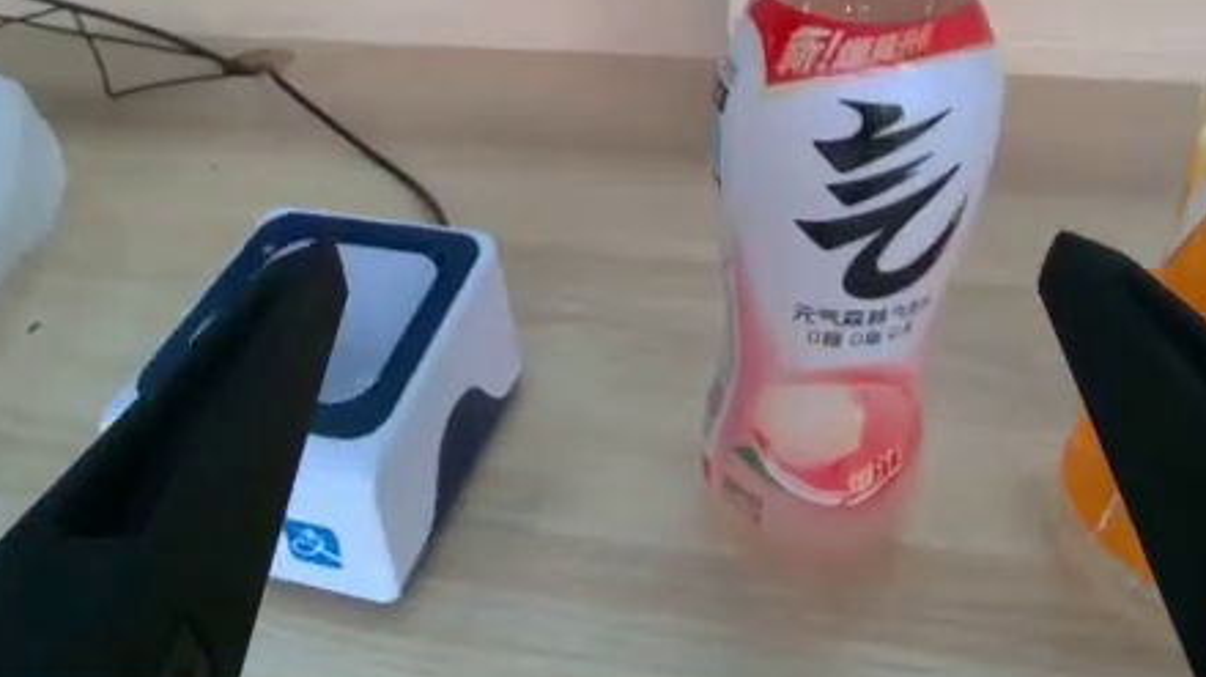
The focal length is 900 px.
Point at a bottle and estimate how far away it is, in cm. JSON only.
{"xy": [862, 80], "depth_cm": 17.6}
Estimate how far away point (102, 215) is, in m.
0.472
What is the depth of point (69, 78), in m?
0.609
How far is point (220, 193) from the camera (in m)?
0.483
